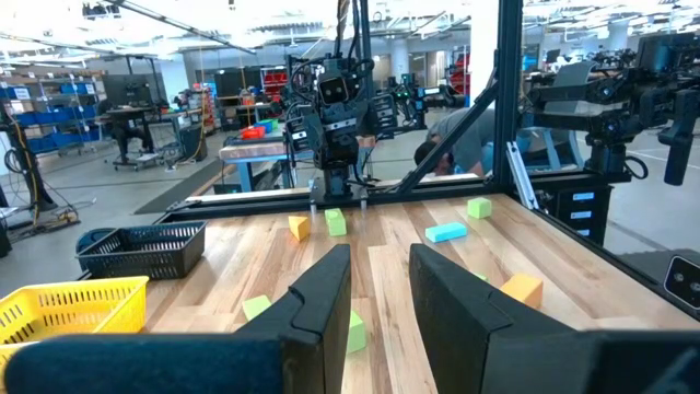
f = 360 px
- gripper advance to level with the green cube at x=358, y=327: 18.8 cm
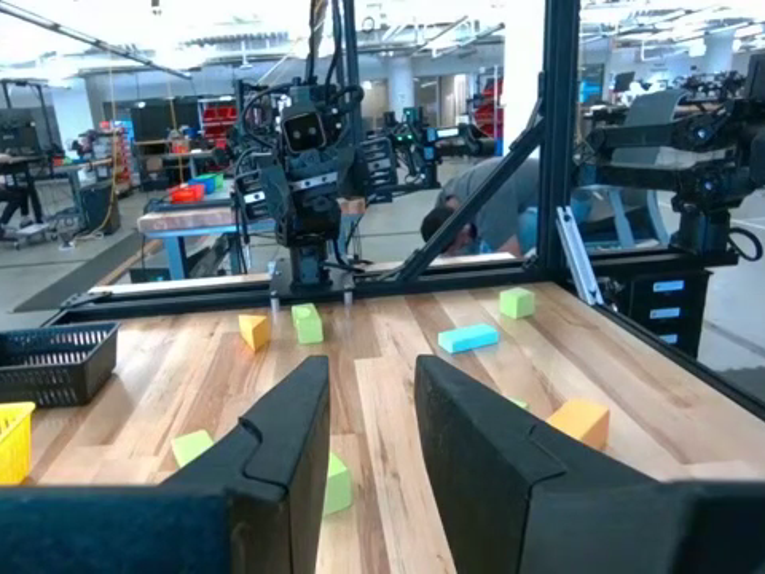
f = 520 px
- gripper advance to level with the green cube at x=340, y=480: 18.8 cm
